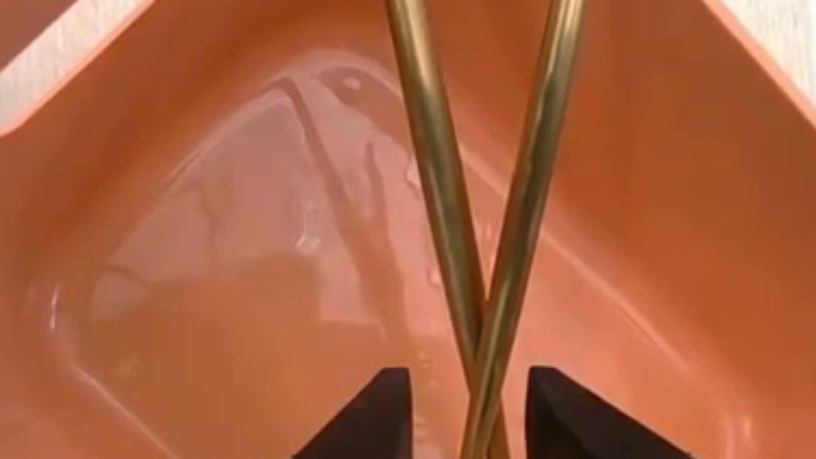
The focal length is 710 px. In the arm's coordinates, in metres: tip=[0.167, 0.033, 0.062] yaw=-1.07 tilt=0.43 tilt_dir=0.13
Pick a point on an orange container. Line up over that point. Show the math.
Orange container: pixel (127, 333)
Spot straight below the gripper: (399, 372)
Offset right in the image ≈ -0.066 m
Offset up in the image ≈ 0.010 m
Image right, in the arm's axes = (cos(yaw), sin(yaw)) = (cos(-1.07), sin(-1.07)) = (0.480, -0.877)
Image up, in the arm's axes = (-sin(yaw), cos(yaw)) = (0.877, 0.480)
Move = offset right × image right + offset up × image up = -0.066 × (0.480, -0.877) + 0.010 × (0.877, 0.480) = (-0.023, 0.063) m
New position = tip + move = (0.167, 0.033) + (-0.023, 0.063) = (0.144, 0.096) m
Length of the move = √((-0.023)² + 0.063²) = 0.067 m
Lined up before the move (within 0.02 m)? 0.067 ≥ 0.02, so no
